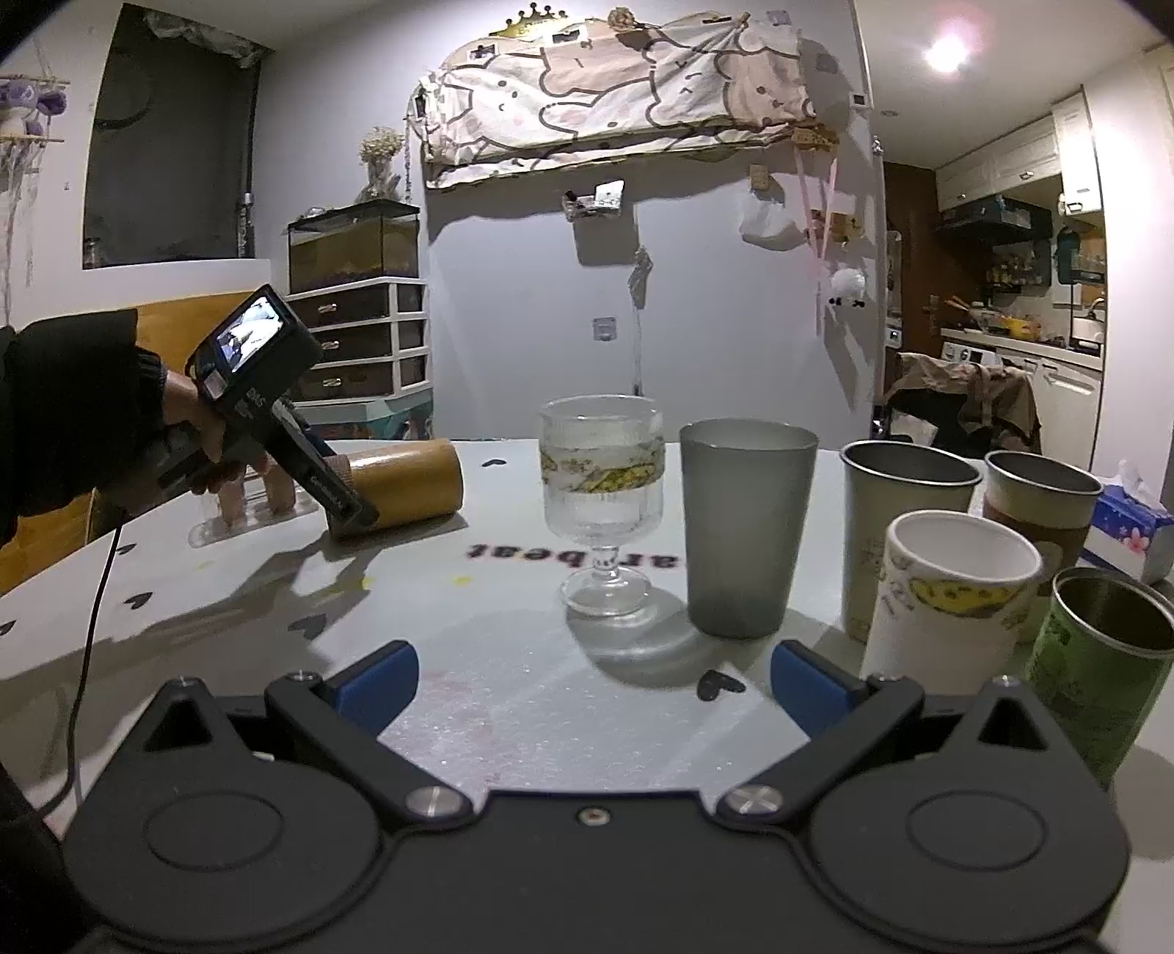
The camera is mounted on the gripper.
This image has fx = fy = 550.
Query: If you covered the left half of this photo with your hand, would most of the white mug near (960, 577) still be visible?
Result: yes
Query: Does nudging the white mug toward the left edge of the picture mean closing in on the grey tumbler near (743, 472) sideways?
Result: yes
